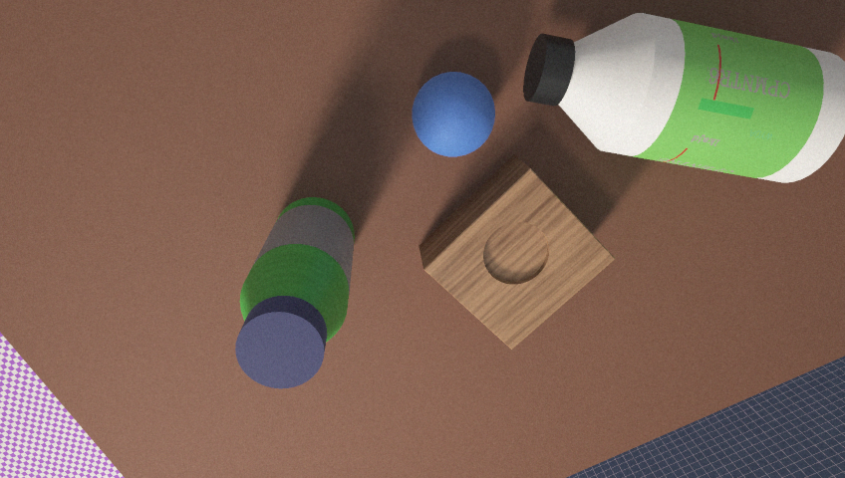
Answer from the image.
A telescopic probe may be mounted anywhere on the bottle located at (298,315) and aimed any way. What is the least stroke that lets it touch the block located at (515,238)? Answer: 1.4 inches
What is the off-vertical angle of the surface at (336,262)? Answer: 0°
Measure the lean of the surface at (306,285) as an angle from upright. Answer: 19°
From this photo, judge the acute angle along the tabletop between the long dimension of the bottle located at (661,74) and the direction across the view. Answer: 10°
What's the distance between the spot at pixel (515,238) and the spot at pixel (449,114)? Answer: 2.8 inches
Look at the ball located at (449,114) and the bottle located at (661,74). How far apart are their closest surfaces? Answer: 0.6 inches
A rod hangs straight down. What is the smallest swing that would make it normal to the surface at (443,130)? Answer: 25°
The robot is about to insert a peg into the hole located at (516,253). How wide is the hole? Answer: 1.3 inches
